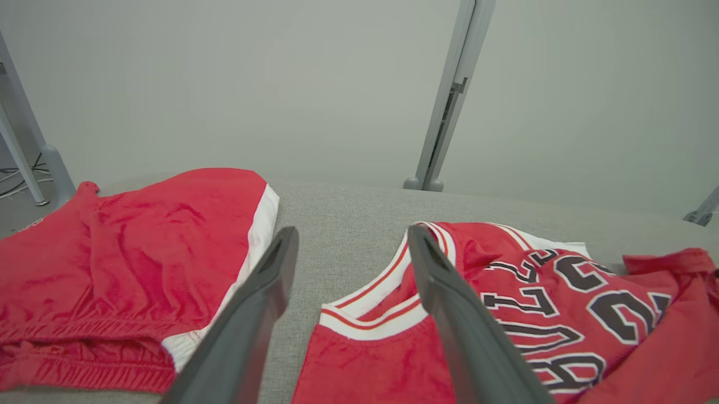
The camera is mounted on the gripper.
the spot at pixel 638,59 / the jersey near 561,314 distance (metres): 0.789
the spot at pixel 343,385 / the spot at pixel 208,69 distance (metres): 0.664
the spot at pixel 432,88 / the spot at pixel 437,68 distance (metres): 0.043
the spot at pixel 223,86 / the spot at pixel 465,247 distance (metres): 0.612
